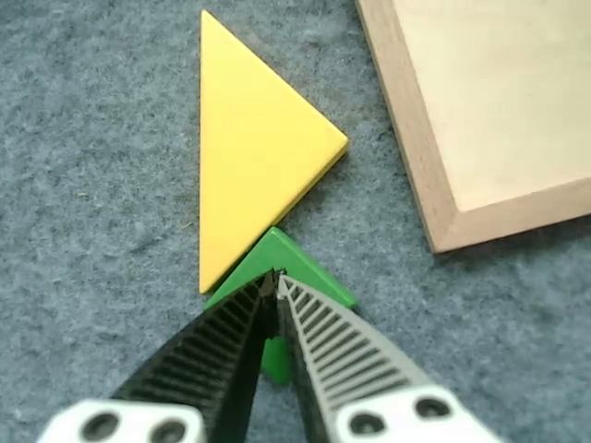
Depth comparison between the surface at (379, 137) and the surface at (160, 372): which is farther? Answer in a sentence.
It's the surface at (379, 137).
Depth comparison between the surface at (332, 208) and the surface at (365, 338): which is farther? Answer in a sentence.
It's the surface at (332, 208).
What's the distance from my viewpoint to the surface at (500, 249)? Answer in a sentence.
Its depth is about 13.0 centimeters.
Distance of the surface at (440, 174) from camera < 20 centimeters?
yes
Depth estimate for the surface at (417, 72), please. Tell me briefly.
Around 13.6 centimeters.
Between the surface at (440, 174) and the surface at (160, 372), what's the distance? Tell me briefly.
~9.4 centimeters
